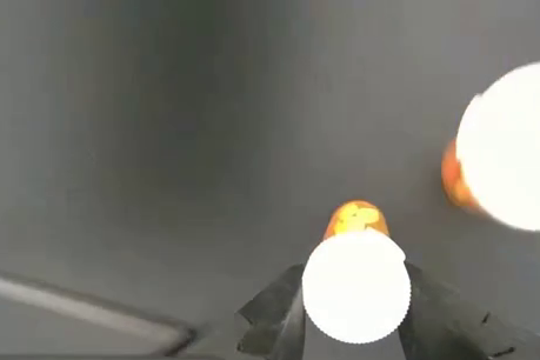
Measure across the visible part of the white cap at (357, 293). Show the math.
Physical span: about 2.7 cm
Edges: (347, 232), (365, 342)
Span in the image = sqrt((365 - 347)^2 + (342 - 232)^2) = 111 px
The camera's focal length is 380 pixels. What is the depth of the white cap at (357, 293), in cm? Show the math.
Distance = focal length * physical span / span in the image = 380 * 2.7 / 111 = 9.2 cm
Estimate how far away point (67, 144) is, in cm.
21.4
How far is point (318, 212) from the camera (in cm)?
18.7
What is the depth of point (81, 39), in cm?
21.1
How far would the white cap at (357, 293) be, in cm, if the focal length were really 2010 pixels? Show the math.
Distance = focal length * physical span / span in the image = 2010 * 2.7 / 111 = 48.9 cm
